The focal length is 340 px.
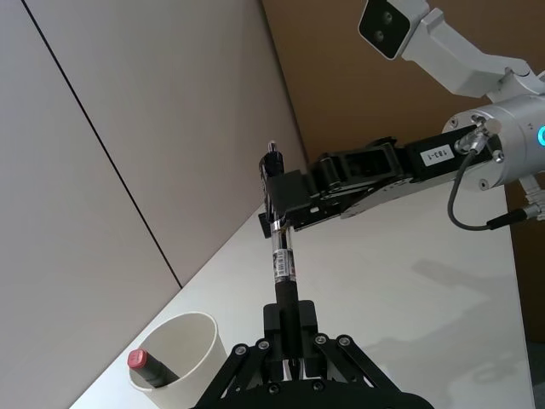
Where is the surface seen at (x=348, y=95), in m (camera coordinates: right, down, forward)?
(0.182, -0.252, 0.814)

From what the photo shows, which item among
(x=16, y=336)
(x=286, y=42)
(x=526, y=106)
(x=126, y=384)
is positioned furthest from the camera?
(x=286, y=42)

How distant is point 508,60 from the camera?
0.802 ft

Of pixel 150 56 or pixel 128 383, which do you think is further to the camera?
pixel 150 56

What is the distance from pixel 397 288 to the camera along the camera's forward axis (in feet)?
1.515

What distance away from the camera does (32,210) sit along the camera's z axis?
41.1 cm

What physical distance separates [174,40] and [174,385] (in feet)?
1.867

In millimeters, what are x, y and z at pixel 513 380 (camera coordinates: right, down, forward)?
(230, 173, 318)

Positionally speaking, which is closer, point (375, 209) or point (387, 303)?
point (387, 303)

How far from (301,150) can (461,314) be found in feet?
2.259

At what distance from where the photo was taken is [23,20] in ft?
1.358

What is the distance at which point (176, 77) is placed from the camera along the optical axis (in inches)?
24.19

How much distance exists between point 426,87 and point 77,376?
0.816 m

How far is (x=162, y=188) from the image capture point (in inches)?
22.78

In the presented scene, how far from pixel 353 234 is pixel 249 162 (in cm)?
31.2

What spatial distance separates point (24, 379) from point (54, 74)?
0.382 meters

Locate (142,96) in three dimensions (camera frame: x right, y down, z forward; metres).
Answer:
(-0.216, -0.170, 0.552)

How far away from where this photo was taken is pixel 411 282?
0.466 m

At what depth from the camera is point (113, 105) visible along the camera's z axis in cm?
50.8

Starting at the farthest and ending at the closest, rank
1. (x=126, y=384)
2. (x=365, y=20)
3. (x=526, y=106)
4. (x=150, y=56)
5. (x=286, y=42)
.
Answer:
1. (x=286, y=42)
2. (x=150, y=56)
3. (x=126, y=384)
4. (x=365, y=20)
5. (x=526, y=106)

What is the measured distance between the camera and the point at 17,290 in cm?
39.3

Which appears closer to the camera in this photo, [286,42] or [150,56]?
[150,56]

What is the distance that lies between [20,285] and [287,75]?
0.717m
